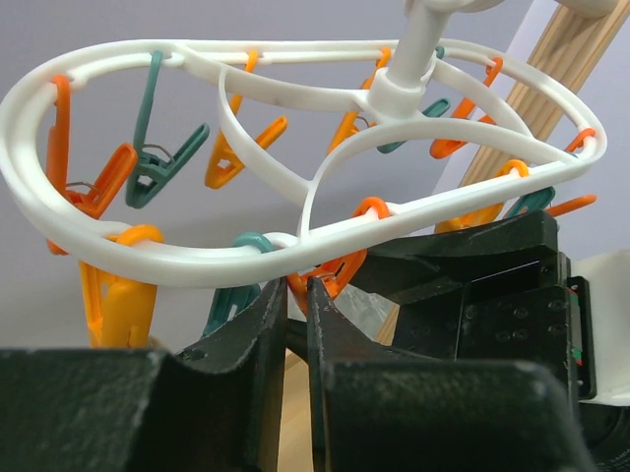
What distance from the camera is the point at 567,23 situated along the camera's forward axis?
30.4cm

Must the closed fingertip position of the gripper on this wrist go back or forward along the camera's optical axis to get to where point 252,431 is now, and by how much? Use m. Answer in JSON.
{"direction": "back", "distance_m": 0.073}

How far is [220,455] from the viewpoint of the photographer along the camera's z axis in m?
0.06

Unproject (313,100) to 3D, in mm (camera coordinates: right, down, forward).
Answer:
(0, -65, 181)

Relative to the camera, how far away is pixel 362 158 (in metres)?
0.62

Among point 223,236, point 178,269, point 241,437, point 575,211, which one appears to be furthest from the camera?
point 575,211

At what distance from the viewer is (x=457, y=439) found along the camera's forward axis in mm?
30

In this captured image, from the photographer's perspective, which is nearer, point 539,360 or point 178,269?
point 178,269

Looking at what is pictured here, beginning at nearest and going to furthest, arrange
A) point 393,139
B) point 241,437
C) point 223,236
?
point 241,437, point 393,139, point 223,236

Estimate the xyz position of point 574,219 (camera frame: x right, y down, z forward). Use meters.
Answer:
(0.460, -0.033, 0.673)

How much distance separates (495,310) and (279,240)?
0.359ft

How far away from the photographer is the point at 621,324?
0.15 m

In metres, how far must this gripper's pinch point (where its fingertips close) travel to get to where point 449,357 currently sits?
0.09

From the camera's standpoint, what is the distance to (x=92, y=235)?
0.10 meters

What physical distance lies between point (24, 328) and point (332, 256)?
0.41 meters

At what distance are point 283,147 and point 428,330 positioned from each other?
0.35m

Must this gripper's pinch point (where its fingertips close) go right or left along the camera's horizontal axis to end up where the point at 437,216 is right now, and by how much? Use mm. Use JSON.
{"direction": "right", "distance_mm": 54}

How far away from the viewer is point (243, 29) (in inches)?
14.22

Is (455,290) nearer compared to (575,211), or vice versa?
(455,290)

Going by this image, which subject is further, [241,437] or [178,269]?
[178,269]

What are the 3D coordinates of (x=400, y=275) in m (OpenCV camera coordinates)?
(0.044, 0.019, 0.196)

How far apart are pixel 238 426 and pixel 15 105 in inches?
5.04

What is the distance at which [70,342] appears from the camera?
435mm

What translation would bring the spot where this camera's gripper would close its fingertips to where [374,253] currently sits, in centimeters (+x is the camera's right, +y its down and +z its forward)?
(3.5, -1.1, 3.8)

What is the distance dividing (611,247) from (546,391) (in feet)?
2.55

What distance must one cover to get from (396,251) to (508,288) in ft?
0.17

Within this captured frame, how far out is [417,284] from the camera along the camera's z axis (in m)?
0.20
